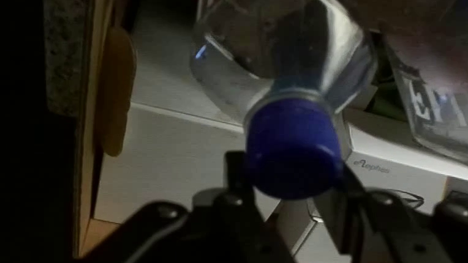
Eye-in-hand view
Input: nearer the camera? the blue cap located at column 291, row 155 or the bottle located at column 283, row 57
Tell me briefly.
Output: The nearer one is the blue cap.
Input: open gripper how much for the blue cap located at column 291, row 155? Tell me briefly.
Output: 3.2 centimeters
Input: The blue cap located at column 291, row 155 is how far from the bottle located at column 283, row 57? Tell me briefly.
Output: I get 4.9 centimeters.
